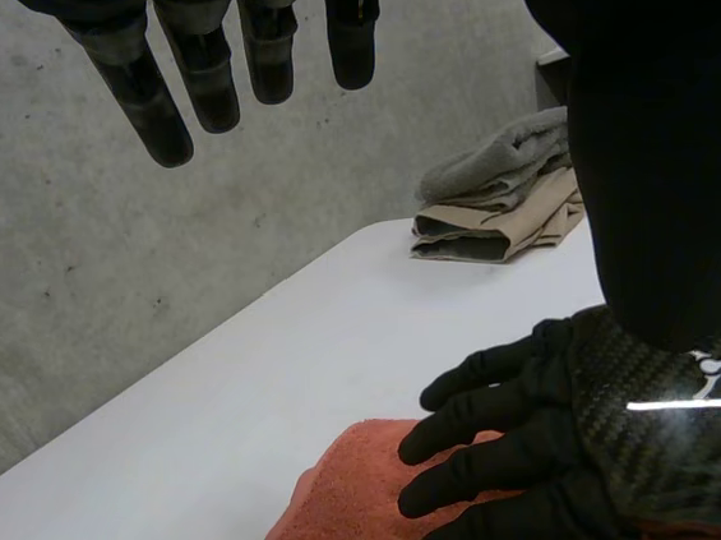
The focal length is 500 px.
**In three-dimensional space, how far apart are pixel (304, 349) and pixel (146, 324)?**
Roughly 0.256 m.

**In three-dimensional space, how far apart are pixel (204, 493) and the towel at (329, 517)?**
Roughly 0.165 m.

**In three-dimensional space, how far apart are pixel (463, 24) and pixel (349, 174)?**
Roughly 0.621 m.

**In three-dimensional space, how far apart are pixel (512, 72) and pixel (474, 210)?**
Roughly 1.043 m.

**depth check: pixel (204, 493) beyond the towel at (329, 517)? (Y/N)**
Y.

